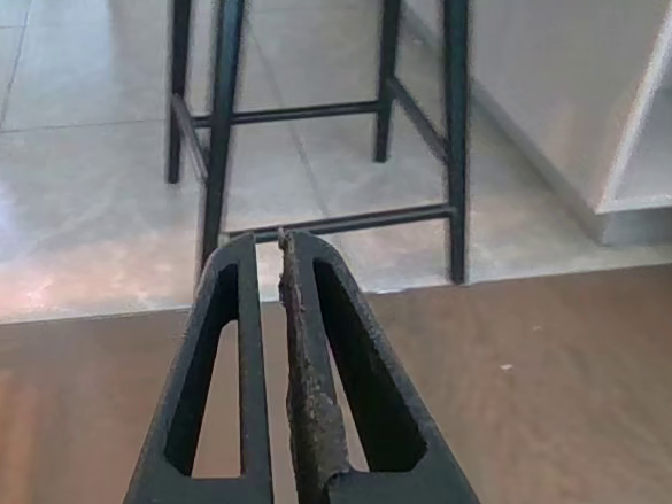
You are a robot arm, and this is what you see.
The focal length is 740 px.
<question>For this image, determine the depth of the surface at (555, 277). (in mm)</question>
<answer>1192 mm</answer>
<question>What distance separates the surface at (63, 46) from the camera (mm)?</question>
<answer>1780 mm</answer>
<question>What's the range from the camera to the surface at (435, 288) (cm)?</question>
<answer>114.9 cm</answer>
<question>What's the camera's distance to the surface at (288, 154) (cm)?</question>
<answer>143.9 cm</answer>
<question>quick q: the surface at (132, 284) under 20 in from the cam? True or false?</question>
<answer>false</answer>
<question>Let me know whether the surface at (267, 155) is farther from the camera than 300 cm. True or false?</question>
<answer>false</answer>
